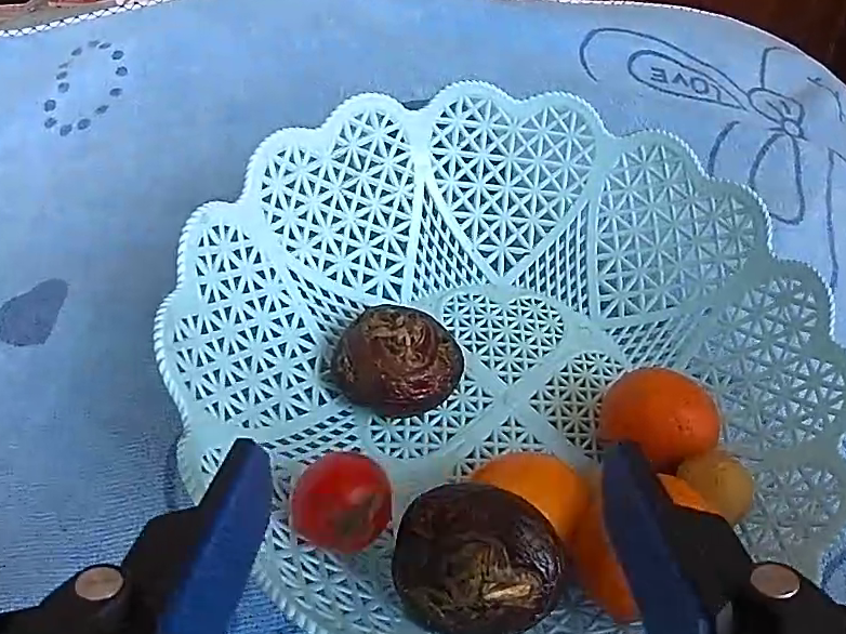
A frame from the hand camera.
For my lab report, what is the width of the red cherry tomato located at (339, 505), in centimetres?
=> 2.6
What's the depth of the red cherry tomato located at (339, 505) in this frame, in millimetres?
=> 158
